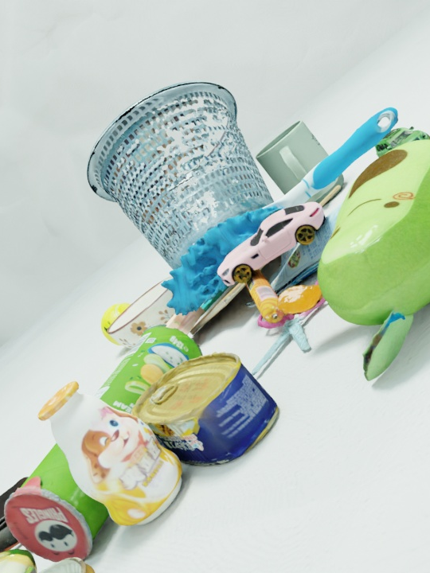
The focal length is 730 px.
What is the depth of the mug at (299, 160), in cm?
98.9
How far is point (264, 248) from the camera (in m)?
0.697
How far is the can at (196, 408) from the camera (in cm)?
55.5
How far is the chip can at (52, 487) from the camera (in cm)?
62.6
